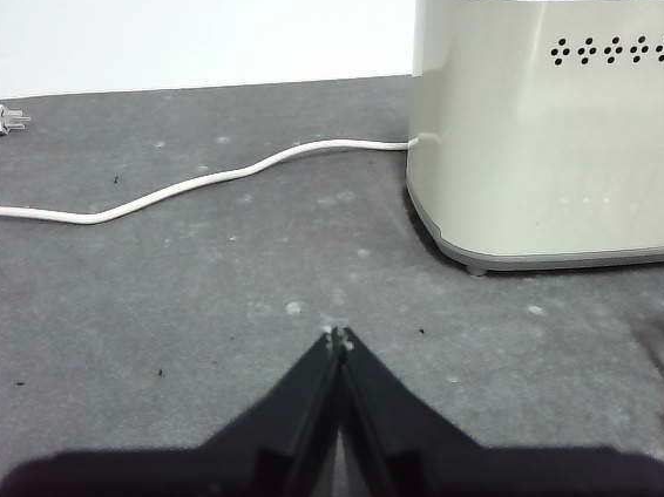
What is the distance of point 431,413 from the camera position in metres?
0.091

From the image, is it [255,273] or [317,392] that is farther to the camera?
[255,273]

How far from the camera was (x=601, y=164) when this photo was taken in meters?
0.294

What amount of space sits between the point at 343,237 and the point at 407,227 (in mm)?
51

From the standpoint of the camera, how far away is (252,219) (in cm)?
42.5

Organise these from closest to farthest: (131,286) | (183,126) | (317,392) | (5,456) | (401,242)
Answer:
(317,392) < (5,456) < (131,286) < (401,242) < (183,126)

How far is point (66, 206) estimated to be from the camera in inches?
17.86

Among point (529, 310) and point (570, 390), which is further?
point (529, 310)

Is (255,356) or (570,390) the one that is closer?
(570,390)

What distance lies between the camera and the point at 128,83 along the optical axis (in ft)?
2.347

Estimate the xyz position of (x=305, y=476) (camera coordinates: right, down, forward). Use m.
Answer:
(-0.004, 0.036, 0.085)

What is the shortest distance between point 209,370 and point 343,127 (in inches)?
14.44

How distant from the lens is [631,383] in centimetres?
27.4

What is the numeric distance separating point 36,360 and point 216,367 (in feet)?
0.337

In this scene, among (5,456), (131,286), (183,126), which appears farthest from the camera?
(183,126)

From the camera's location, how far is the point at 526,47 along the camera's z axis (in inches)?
10.27

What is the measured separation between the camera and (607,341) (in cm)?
30.0

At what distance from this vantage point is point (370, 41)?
28.56 inches

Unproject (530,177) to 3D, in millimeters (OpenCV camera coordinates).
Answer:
(112, -40, 298)

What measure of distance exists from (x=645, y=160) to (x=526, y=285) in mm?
101

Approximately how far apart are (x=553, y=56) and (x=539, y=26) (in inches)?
0.67

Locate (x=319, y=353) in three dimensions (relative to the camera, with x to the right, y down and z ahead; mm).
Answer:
(-3, 23, 115)

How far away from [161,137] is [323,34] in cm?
27.7
